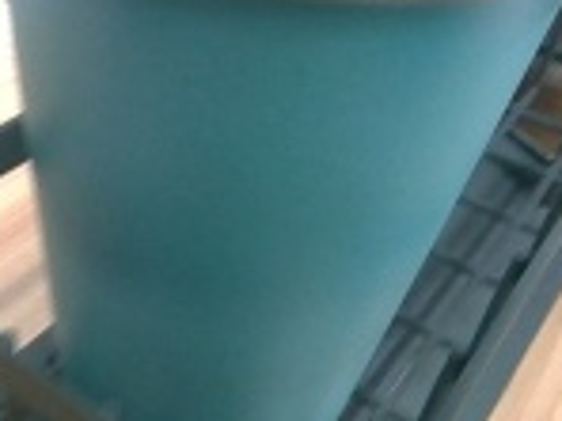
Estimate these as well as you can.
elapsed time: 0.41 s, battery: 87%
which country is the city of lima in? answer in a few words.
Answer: it's in peru
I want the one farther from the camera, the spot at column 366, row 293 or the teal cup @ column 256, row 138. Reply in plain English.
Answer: The more distant is the spot at column 366, row 293.
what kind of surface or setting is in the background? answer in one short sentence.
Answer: there's a light wood-look surface with a dark, grid-like structure on it.
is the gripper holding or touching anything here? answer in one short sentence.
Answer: it's hard to tell, since a big blurry teal object fills most of the view and no clear grip is visible.
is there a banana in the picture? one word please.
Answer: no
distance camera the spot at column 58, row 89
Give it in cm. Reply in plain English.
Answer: 10.3 centimeters.
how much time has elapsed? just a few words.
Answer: 0.41 s
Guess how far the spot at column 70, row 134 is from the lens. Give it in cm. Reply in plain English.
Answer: Estimated at 10.8 centimeters.
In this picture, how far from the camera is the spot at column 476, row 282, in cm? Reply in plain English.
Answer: Estimated at 25.5 centimeters.
